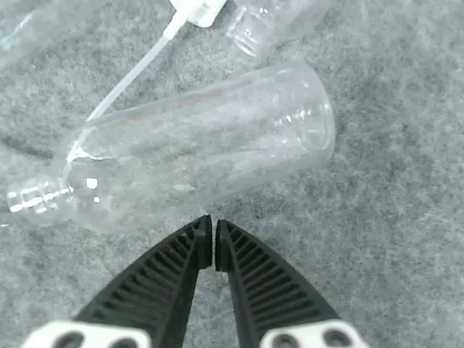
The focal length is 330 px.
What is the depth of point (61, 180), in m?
0.126
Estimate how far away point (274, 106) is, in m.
0.143
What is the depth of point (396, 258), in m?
0.140
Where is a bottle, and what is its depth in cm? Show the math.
Pixel: (196, 155)
Opposite edges: (12, 208), (329, 102)
Span in the image = √((329 - 12)² + (208 - 102)²) = 334 px
True span ≈ 13.7 cm
Depth = focal length × true span / span in the image = 330 × 13.7 / 334 = 13.5 cm
